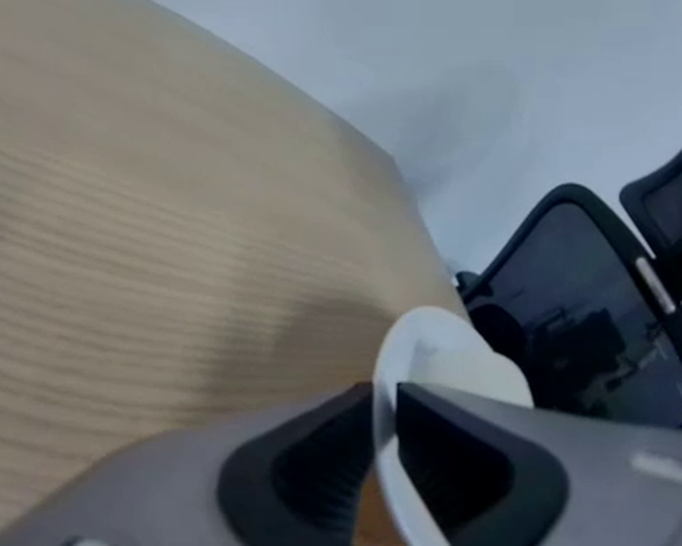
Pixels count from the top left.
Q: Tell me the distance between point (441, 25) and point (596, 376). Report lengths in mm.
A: 610 millimetres
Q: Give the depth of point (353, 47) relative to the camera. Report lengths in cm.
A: 28.3 centimetres
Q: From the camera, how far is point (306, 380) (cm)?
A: 13.6 centimetres
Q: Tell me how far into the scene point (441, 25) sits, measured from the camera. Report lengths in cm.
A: 26.8 centimetres
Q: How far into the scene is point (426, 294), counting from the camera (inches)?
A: 10.9 inches
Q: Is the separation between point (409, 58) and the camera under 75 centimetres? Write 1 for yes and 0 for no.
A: 1
